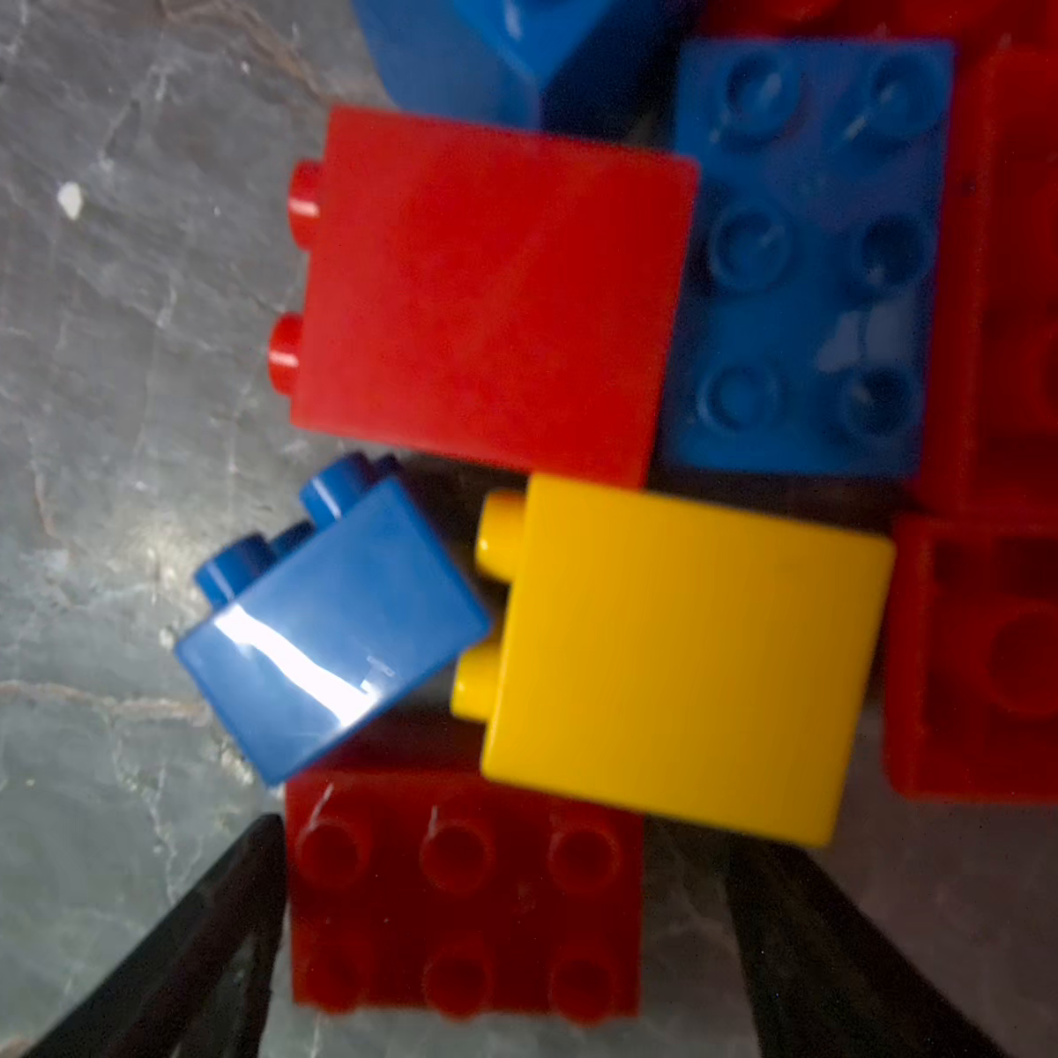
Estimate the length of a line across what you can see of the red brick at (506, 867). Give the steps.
Actual size ≈ 4.6 cm
Edges: (288, 859), (642, 873)
Apparent size = √((642 − 288)² + (873 − 859)²) = 354 px
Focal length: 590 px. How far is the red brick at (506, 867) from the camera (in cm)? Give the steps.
Distance = focal length × actual size / apparent size = 590 × 4.6 / 354 = 7.7 cm
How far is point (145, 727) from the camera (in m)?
0.101
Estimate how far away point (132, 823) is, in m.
0.102
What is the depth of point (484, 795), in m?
0.079
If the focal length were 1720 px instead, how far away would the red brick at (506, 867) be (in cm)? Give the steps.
Distance = focal length × actual size / apparent size = 1720 × 4.6 / 354 = 22.4 cm
